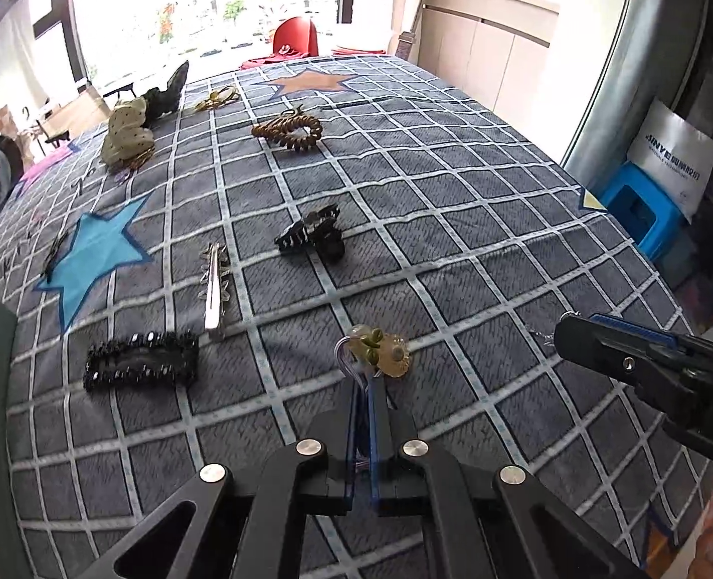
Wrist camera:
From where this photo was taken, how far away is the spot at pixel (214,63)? Approximately 1.502 m
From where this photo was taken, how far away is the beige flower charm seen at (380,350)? Approximately 0.133 m
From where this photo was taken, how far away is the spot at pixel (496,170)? Approximately 0.238 m
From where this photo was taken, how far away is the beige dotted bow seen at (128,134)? Approximately 0.232 m
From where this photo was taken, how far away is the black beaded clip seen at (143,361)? Approximately 0.124 m
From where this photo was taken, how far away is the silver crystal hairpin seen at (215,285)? Approximately 0.150 m
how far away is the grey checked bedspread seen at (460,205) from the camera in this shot Approximately 0.206 m
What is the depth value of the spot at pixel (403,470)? Approximately 0.072 m
